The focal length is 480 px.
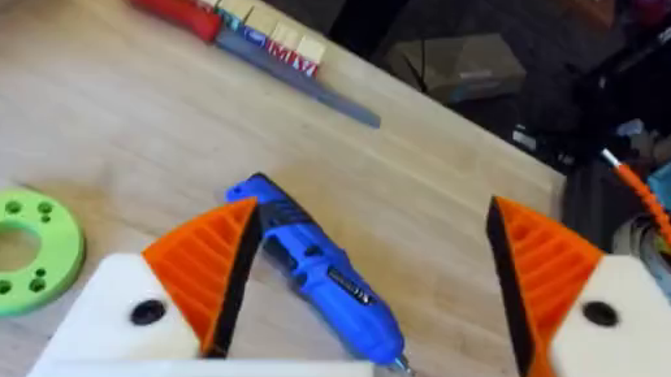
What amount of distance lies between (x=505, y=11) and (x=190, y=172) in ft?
8.284

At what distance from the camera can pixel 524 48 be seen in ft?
8.012

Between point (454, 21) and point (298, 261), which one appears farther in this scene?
point (454, 21)

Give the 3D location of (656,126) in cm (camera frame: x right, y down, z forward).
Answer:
(147.6, -28.5, 210.0)

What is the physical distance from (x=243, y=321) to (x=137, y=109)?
21.8 centimetres

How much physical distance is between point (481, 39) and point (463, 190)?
1.781m

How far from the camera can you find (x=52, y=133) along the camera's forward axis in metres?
0.411

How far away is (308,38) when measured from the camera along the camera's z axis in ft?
1.770

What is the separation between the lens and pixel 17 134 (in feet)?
1.313

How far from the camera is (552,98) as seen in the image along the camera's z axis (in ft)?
7.695

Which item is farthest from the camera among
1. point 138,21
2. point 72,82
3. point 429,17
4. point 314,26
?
point 429,17

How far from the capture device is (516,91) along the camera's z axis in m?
2.242

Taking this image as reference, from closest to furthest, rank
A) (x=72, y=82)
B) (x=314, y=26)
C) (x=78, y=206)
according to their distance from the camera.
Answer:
(x=78, y=206)
(x=72, y=82)
(x=314, y=26)

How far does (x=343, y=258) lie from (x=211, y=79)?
0.762ft

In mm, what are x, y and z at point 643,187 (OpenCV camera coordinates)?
(372, -1, 553)

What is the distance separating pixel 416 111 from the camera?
1.973 ft

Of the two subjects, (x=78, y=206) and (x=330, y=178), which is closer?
(x=78, y=206)

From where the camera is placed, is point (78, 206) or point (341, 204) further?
point (341, 204)

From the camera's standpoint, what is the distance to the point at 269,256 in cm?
43.9

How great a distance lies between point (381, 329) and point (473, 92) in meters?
1.816

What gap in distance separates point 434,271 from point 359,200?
0.110 m

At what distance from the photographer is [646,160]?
2.011m

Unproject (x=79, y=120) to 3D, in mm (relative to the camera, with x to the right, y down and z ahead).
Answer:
(-221, -59, 426)
